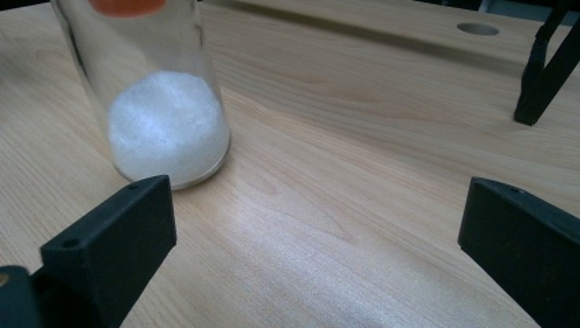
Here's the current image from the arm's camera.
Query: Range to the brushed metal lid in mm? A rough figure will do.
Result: This image doesn't seem to have a brushed metal lid in it.
